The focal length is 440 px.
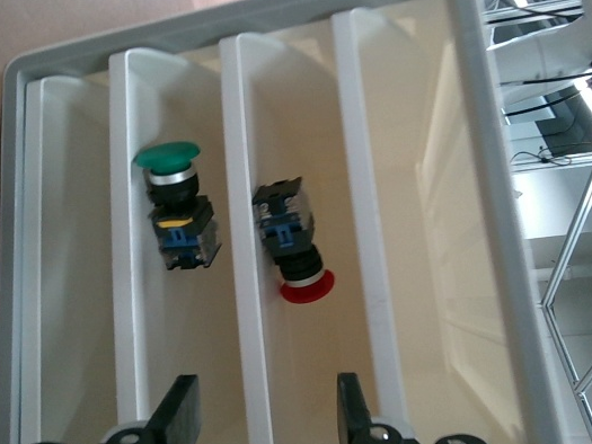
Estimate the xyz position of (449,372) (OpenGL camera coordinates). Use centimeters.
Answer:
(16.7, -16.4, -47.1)

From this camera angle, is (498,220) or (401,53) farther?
(401,53)

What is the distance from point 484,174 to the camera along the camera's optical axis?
21.1 cm

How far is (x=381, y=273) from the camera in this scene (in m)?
0.215

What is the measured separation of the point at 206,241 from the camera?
0.285 meters

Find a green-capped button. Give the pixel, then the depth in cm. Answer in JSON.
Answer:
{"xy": [175, 204], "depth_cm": 27.1}

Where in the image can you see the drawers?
(305,148)

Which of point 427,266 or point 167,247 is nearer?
point 167,247

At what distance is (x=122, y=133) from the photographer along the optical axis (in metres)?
0.253

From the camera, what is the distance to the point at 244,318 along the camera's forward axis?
8.86 inches

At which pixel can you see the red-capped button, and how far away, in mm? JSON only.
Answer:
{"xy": [293, 250], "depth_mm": 276}

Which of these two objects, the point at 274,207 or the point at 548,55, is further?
the point at 548,55

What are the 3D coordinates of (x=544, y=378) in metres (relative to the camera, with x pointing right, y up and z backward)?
(0.108, -0.068, -0.187)

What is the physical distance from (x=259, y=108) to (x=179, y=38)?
6.6 cm

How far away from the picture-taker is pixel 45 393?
0.820 ft

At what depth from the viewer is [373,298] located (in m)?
0.213

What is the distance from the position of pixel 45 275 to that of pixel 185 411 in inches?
6.74

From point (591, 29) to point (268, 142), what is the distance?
24.87 inches

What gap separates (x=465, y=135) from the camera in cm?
22.8

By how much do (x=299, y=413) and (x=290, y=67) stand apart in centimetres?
22.6
